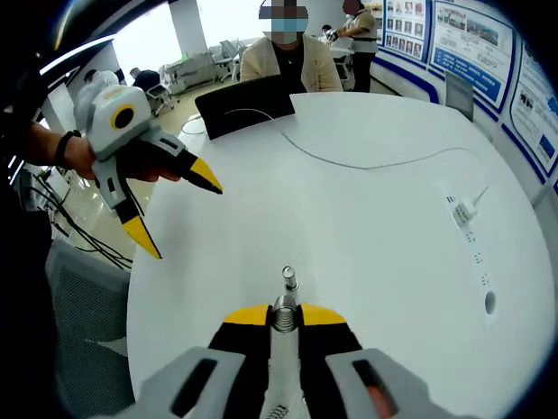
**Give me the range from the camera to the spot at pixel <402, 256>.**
21.3 centimeters.

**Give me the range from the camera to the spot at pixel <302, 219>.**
26.6 centimeters.

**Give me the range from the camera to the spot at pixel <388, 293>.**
19.0 centimeters.

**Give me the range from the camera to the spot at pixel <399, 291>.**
18.7 centimeters.

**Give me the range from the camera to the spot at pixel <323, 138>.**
37.3 centimeters.

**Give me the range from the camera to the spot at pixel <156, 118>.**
271.4 centimeters.

